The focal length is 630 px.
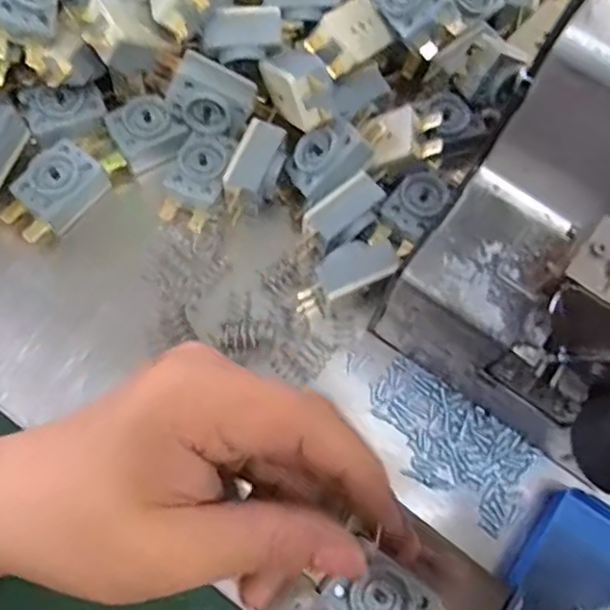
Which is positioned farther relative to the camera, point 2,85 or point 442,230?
point 2,85

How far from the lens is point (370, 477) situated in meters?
0.182

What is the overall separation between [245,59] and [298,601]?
23.5 cm

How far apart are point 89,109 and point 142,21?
0.053 meters

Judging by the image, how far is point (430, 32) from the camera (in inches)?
11.49

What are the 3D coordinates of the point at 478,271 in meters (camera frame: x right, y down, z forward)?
(0.061, -0.012, 0.220)

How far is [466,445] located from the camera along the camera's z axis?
0.277 metres

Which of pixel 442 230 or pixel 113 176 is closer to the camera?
pixel 442 230

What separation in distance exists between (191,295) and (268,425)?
12.3cm

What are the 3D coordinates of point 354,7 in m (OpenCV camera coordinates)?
(0.023, -0.140, 0.297)

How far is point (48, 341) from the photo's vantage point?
11.16 inches

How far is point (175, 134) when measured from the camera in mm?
305

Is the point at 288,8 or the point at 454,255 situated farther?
the point at 288,8

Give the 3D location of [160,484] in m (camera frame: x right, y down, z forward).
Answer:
(-0.042, 0.052, 0.183)

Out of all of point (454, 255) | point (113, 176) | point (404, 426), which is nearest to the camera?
point (454, 255)

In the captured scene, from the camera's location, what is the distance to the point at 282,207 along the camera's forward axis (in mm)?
310

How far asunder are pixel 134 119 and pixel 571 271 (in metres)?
0.211

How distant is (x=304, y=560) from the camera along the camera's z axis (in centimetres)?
18.3

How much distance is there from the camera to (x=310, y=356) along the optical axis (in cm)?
28.3

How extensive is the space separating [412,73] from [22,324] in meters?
0.229

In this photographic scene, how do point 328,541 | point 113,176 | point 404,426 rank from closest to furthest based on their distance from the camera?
point 328,541 < point 404,426 < point 113,176

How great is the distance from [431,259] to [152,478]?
0.117 m

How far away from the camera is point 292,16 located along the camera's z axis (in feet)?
0.968
